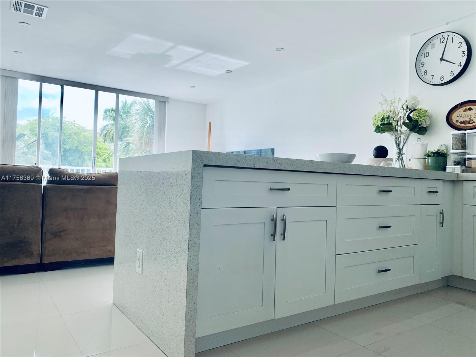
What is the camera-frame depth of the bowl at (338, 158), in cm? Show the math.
Edges: (316, 155), (355, 158)
Actual span parallel to the image plane ≈ 27.8 cm
Apparent span = √((355 - 316)² + (158 - 155)²) = 39 px
Focal length ≈ 360 px
Depth = focal length × actual span / apparent span = 360 × 27.8 / 39 = 256.6 cm
